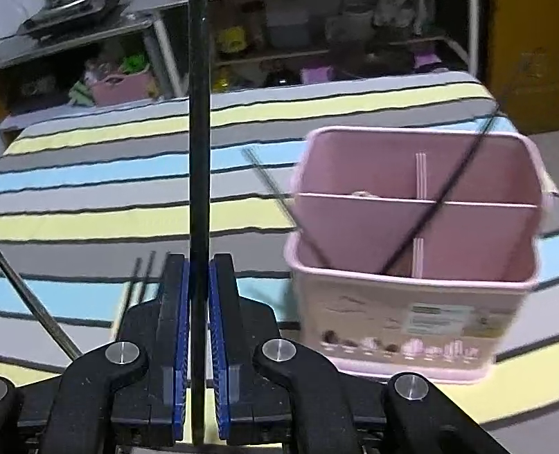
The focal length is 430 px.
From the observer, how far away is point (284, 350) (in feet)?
0.28

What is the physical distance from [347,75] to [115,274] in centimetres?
112.3

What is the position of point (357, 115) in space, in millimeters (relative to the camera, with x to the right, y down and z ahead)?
(105, -142, 539)

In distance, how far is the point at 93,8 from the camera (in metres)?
1.09

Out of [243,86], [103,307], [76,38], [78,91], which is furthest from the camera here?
[243,86]

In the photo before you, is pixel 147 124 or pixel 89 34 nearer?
pixel 147 124

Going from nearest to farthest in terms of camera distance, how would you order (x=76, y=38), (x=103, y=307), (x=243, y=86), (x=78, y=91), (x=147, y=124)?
(x=103, y=307) < (x=147, y=124) < (x=76, y=38) < (x=78, y=91) < (x=243, y=86)

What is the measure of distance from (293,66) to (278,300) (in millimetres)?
1383

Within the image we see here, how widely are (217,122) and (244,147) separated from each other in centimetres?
8.3

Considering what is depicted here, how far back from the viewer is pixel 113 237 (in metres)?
0.42

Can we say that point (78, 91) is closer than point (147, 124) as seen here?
No

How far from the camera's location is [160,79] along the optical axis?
1.25 meters

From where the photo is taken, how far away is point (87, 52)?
1.29 metres

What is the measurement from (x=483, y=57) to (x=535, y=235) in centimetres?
146.3

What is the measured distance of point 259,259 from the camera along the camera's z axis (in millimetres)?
380

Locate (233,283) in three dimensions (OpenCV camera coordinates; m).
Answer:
(-0.011, 0.014, 0.106)

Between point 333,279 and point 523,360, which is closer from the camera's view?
point 333,279

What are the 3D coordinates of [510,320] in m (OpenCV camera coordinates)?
(0.138, 0.059, 0.222)

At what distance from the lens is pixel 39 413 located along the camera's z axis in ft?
0.20

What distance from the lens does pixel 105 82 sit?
1220 mm

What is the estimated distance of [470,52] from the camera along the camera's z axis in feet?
4.05

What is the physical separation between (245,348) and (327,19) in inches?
62.91

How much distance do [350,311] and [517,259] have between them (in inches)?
4.34
